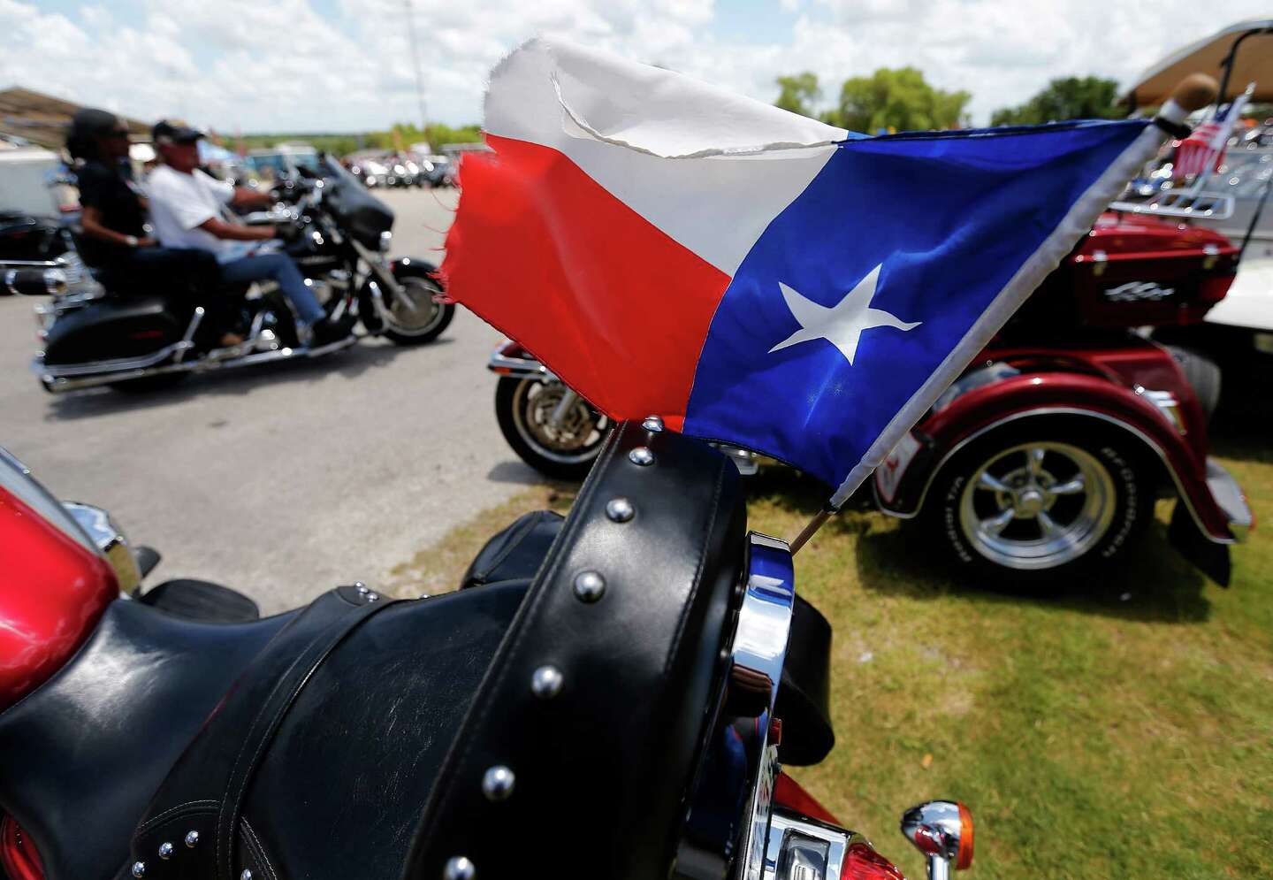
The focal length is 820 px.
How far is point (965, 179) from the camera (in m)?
0.936
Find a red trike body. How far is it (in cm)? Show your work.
Position in the image: (1093, 367)
Endpoints: (877, 494), (1231, 283)
Apparent size = √((1231 - 877)² + (494 - 283)²) = 412 px
Physical size ≈ 98.2 cm
Distance from the camera = focal length · physical size / apparent size = 820 · 98.2 / 412 = 195.4 cm
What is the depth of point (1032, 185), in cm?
89.7
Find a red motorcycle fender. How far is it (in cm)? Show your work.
Position in the image: (1047, 402)
Endpoints: (904, 440), (1204, 456)
Apparent size = √((1204 - 904)² + (456 - 440)²) = 300 px
Physical size ≈ 67.5 cm
Distance from the camera = focal length · physical size / apparent size = 820 · 67.5 / 300 = 184.5 cm
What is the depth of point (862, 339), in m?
0.984
